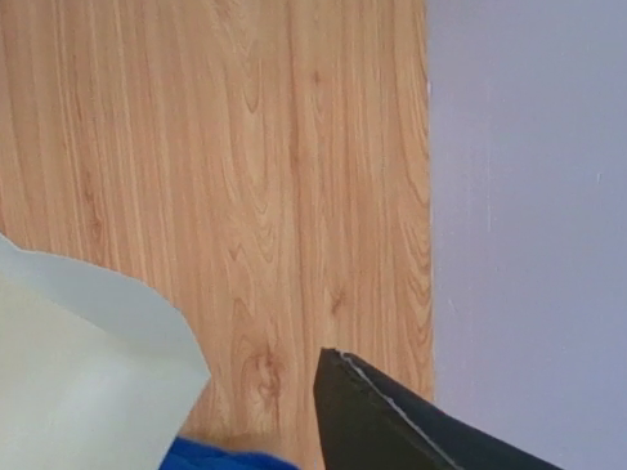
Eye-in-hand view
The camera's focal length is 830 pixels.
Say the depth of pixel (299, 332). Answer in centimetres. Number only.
55.6

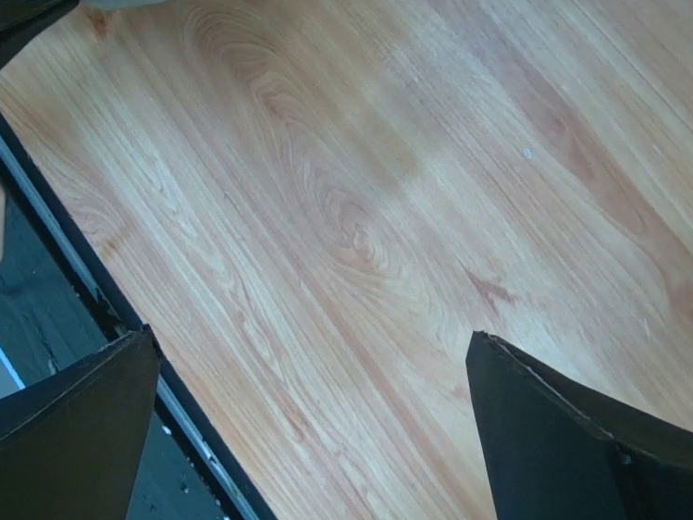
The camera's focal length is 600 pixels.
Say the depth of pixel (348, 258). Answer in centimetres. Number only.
29.4

